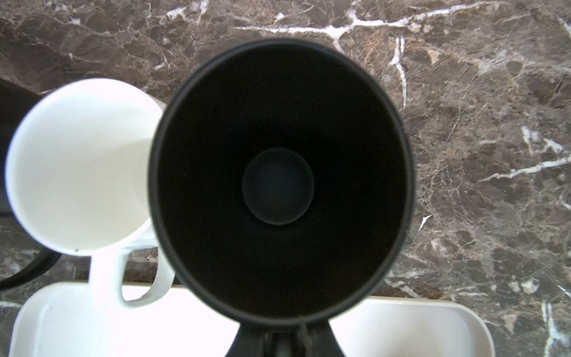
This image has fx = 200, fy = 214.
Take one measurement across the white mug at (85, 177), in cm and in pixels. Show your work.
True span ≈ 10.6 cm
Edge pixels: (78, 81), (95, 303)
Apparent span = √((95 - 78)² + (303 - 81)²) = 223 px
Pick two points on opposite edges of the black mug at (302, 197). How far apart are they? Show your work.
True span ≈ 8.5 cm
Edge pixels: (149, 197), (413, 197)
Apparent span = 413 - 149 = 264 px
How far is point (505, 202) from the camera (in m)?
0.191
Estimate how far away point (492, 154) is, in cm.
19.6
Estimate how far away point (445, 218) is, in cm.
18.8
